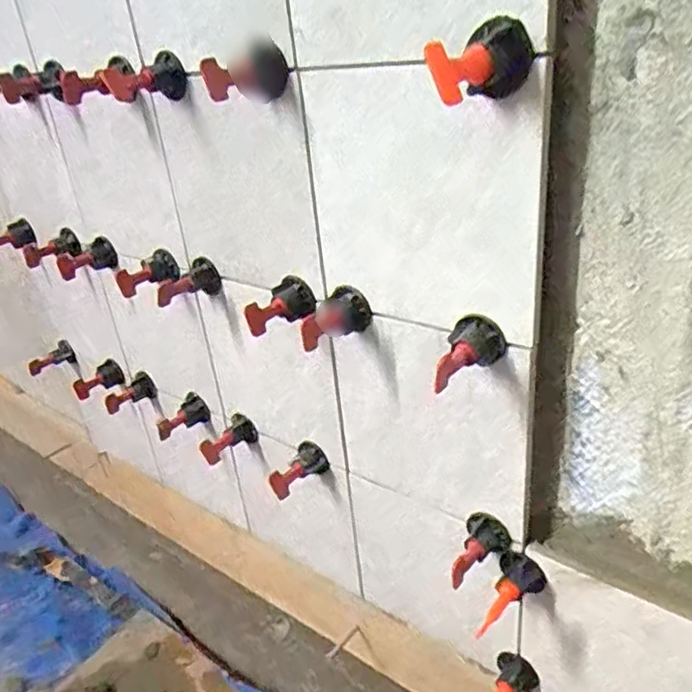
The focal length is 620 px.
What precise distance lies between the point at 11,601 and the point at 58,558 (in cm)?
9.9

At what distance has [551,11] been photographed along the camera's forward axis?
268mm

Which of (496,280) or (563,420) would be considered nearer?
(496,280)

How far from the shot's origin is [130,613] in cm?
104.8

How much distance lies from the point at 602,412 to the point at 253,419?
0.305 m

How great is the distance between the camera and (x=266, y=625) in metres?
0.801

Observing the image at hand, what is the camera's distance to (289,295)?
0.440 meters

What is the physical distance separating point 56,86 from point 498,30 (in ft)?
1.233

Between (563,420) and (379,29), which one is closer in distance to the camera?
(379,29)

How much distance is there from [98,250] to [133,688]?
0.690m

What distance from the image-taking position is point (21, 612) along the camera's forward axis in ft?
3.516

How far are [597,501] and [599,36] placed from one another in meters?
0.265

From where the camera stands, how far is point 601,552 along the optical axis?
0.404 m

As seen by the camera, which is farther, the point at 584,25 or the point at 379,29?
the point at 379,29

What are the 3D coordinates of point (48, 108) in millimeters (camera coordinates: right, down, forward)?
(-256, -204, 533)

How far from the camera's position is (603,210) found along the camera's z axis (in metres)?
0.310

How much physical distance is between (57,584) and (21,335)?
17.73 inches

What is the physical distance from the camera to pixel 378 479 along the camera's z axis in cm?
48.8

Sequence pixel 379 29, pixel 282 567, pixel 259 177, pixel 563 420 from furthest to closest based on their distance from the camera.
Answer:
pixel 282 567, pixel 259 177, pixel 563 420, pixel 379 29

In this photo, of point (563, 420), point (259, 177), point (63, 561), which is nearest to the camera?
point (563, 420)

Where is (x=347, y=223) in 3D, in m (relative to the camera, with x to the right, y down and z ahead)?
(0.001, -0.077, 0.390)

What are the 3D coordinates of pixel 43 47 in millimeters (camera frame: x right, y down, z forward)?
(-244, -242, 502)

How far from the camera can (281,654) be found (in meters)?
0.803
